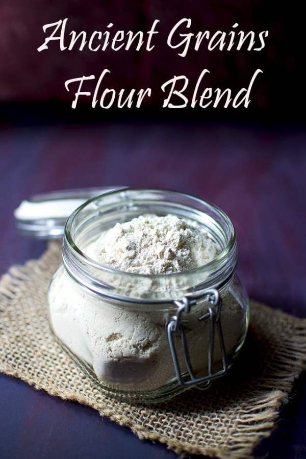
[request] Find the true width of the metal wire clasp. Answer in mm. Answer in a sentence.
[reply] It's about 28 millimetres across.
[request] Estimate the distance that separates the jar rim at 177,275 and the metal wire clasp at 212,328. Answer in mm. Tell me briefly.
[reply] ~34 millimetres
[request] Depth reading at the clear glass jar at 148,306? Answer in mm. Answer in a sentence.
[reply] It's about 416 millimetres away.
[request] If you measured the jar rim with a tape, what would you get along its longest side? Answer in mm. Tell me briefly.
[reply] Best guess, 92 millimetres.
